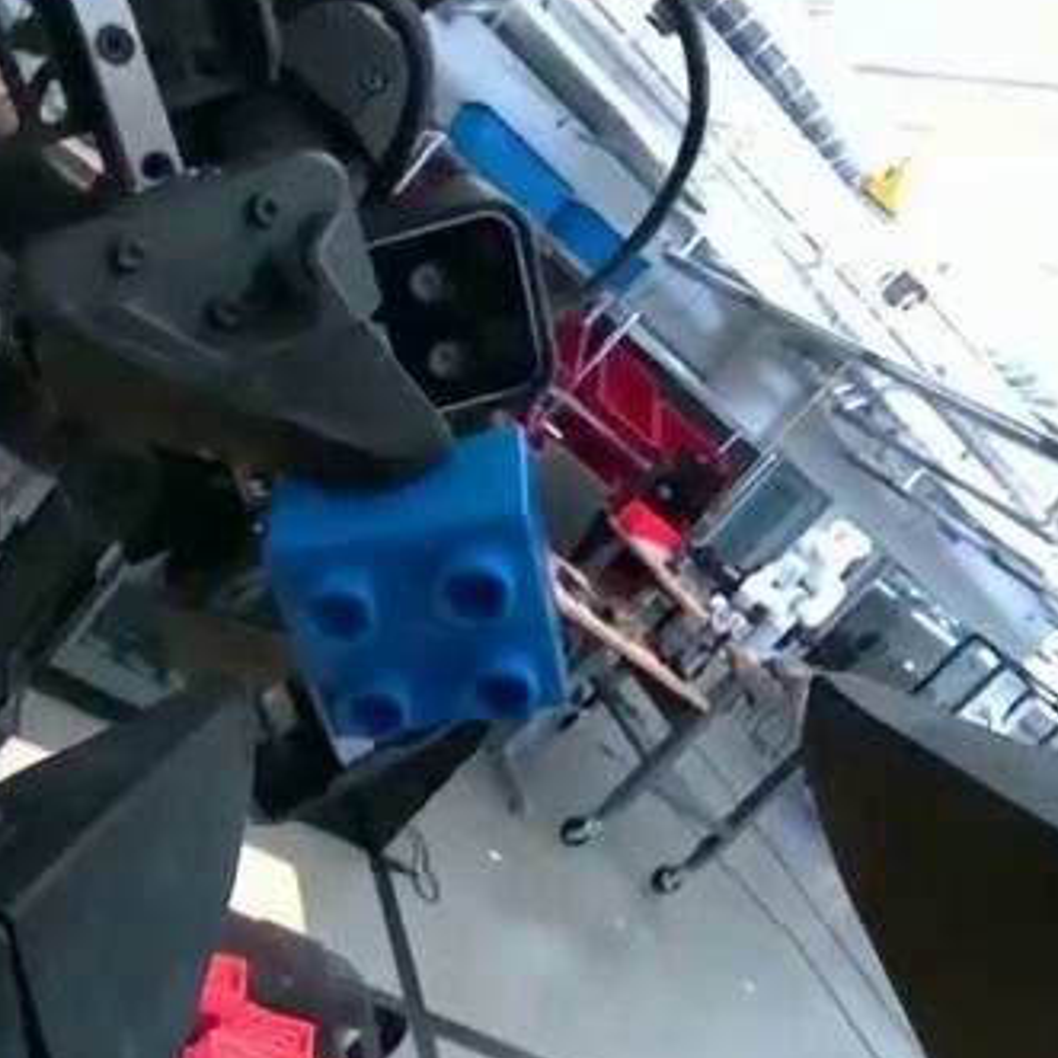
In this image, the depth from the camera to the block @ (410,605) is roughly 4.9 inches.
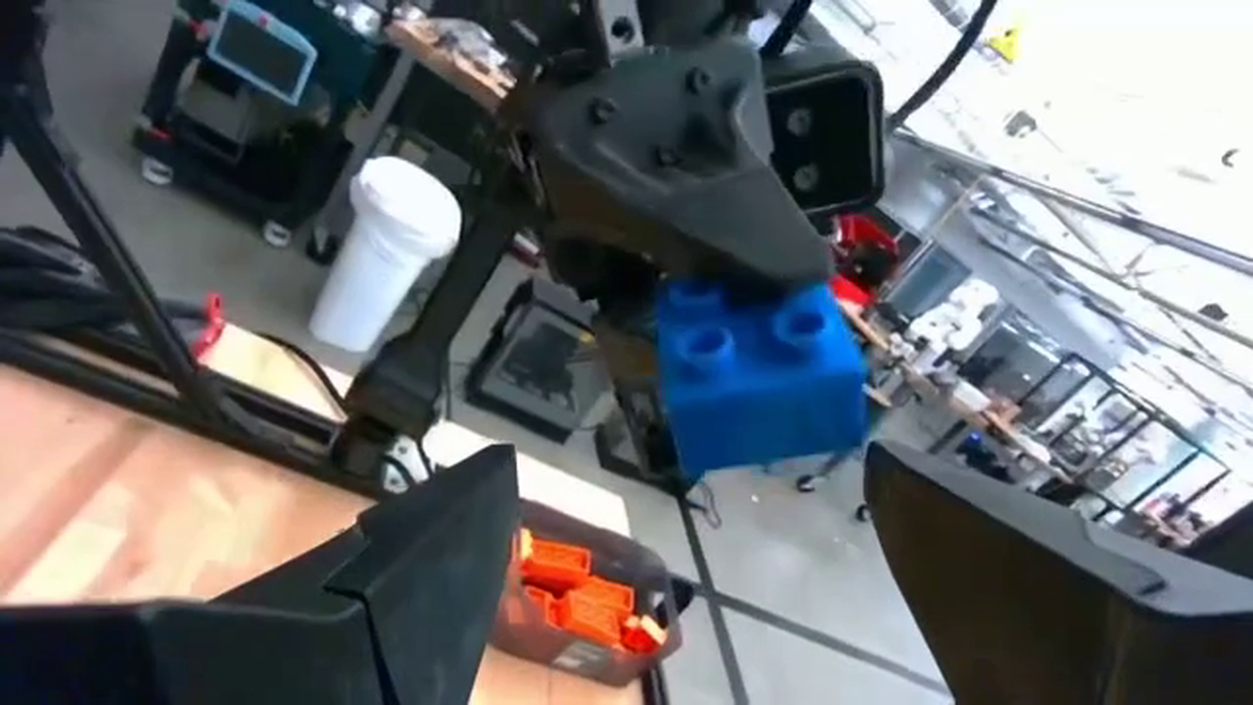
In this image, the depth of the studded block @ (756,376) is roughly 4.1 inches.
